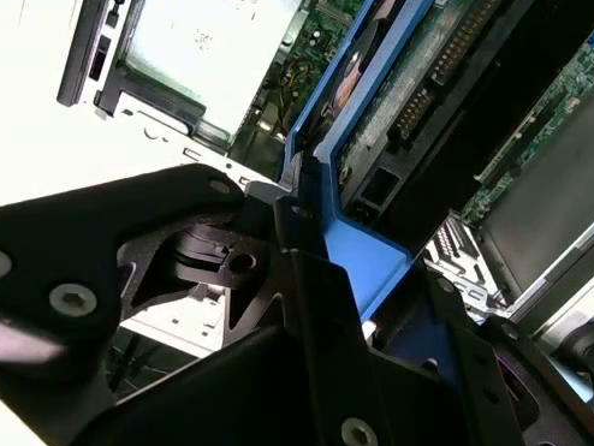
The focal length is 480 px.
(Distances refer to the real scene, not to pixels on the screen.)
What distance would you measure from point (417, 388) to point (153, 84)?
25.2 cm

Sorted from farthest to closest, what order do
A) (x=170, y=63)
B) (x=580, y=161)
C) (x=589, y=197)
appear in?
(x=580, y=161) → (x=589, y=197) → (x=170, y=63)

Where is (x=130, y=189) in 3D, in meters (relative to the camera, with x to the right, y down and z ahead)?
(-0.032, -0.007, 0.094)

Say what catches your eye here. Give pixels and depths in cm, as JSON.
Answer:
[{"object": "disk", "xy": [463, 36], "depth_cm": 11.4}]

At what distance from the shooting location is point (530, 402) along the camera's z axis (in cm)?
10.4

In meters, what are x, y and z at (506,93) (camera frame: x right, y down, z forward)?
(0.051, -0.032, 0.114)

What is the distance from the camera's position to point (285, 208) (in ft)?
0.39

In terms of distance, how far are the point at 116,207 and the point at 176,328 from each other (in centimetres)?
54.3

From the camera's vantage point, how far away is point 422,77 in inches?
4.75

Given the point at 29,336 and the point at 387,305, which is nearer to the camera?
the point at 29,336

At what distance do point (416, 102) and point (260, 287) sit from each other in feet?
0.20

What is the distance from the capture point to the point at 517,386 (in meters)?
0.11

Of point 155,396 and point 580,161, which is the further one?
point 580,161

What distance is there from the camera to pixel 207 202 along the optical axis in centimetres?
10.3

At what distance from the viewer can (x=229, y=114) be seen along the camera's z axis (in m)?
0.29

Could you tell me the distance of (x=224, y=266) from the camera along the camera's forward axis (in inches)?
4.45

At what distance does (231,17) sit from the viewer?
267 mm

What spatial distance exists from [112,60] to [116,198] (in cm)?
21.6
